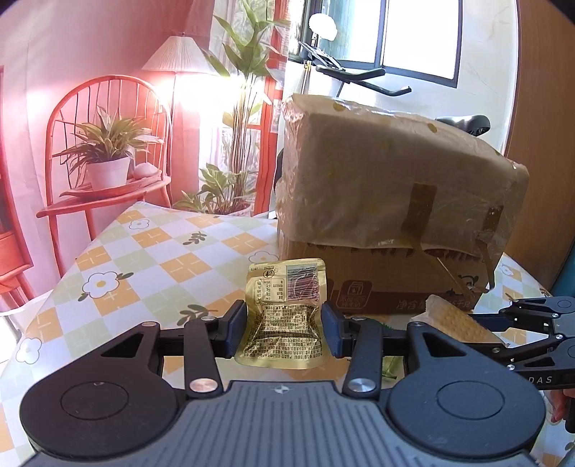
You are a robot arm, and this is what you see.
How far away from the viewer does the surface at <309, 329> sit?
A) 14 cm
B) 6 cm
-> A
depth of the surface at <393, 96>
A) 113 cm
B) 62 cm
-> A
How much further from the camera does the surface at <112, 324> appear to be than the surface at <372, 340>?
A) 26 cm
B) 16 cm
-> B
Looking at this photo, what's the depth of the surface at <239, 175>?
A) 106 cm
B) 56 cm
C) 16 cm
D) 30 cm
-> A
Let me know the depth of the surface at <475, 180>.
A) 22 cm
B) 10 cm
-> A
How far is the surface at <387, 214> to the surface at <372, 340>?
A) 3 cm
B) 10 cm
C) 18 cm
D) 6 cm
-> C
How far back from the lens is the surface at <387, 214>?
A) 67 cm
B) 40 cm
C) 24 cm
-> C
